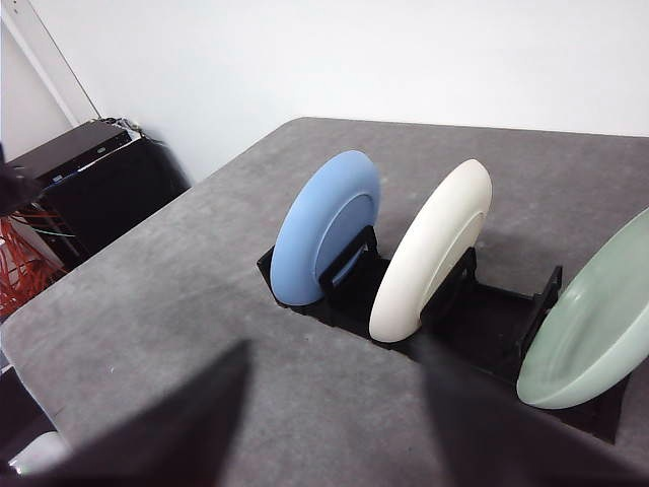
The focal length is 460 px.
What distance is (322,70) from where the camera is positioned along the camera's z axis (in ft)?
3.249

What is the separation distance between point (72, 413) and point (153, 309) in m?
0.173

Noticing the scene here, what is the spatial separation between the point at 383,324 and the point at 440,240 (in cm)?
9.1

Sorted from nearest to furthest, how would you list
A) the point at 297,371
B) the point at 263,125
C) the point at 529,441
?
the point at 529,441
the point at 297,371
the point at 263,125

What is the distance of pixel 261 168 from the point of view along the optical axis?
97.2cm

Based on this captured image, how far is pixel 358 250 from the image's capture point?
1.869 ft

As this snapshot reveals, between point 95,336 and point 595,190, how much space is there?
73.5 centimetres

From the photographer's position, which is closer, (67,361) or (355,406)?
(355,406)

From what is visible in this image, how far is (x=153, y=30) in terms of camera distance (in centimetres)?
130.4

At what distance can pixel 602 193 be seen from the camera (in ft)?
1.971

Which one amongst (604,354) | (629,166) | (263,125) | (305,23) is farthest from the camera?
(263,125)

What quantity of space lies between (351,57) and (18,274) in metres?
1.725

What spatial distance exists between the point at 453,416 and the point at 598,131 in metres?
0.750

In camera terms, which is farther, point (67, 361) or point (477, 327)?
point (67, 361)

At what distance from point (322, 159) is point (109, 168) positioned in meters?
1.096

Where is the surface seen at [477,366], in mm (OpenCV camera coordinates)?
(128, 111, 411)

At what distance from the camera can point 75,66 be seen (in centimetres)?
182.9

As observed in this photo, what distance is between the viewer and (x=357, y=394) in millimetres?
476

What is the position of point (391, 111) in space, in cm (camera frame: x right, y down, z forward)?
(12.0, -26.9, 94.2)

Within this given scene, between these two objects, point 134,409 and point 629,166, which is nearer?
point 134,409

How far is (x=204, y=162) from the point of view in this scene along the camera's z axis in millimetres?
1632

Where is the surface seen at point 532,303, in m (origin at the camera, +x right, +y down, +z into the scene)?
(0.209, 0.065, 0.483)

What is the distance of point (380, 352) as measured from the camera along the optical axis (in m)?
0.508
